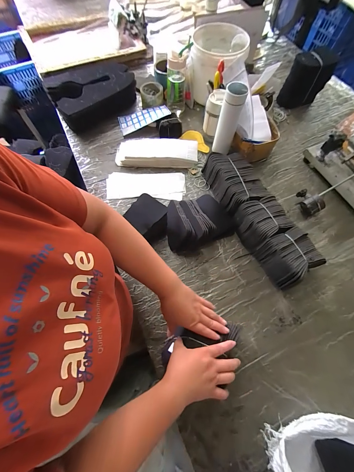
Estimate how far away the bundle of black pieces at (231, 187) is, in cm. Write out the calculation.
Opposite edges: (210, 153), (243, 203)
Actual span ≈ 19.5 cm
Span in the image = √((243 - 210)² + (203 - 153)²) = 60 px
Focal length ≈ 200 px
Distance from the camera = focal length · actual span / span in the image = 200 · 19.5 / 60 = 65.0 cm
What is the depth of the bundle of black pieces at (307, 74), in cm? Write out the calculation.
Opposite edges: (322, 46), (294, 108)
Actual span ≈ 27.0 cm
Span in the image = √((322 - 294)² + (108 - 46)²) = 68 px
Distance from the camera = focal length · actual span / span in the image = 200 · 27.0 / 68 = 79.4 cm
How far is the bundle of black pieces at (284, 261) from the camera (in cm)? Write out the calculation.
Opposite edges: (265, 273), (311, 241)
Actual span ≈ 15.6 cm
Span in the image = √((311 - 265)² + (273 - 241)²) = 56 px
Distance from the camera = focal length · actual span / span in the image = 200 · 15.6 / 56 = 55.7 cm
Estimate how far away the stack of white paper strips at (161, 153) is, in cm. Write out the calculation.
Opposite edges: (116, 151), (197, 154)
Actual span ≈ 29.5 cm
Span in the image = √((197 - 116)² + (154 - 151)²) = 81 px
Distance from the camera = focal length · actual span / span in the image = 200 · 29.5 / 81 = 72.8 cm
